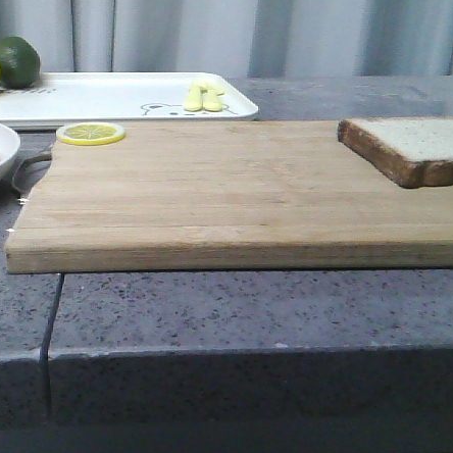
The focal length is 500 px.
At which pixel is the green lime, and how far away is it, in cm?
(18, 59), 65.0 cm
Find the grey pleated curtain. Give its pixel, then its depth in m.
(324, 20), 0.817 m
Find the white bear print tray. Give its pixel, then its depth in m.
(186, 102), 0.567 m
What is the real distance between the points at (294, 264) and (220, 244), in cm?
4.0
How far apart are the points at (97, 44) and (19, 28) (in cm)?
12.7
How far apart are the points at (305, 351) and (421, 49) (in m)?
0.766
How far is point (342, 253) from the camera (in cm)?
25.9
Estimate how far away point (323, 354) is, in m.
0.211
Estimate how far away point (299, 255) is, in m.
0.258
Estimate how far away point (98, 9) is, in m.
0.749
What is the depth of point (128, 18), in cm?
76.6
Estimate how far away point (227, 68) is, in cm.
81.2
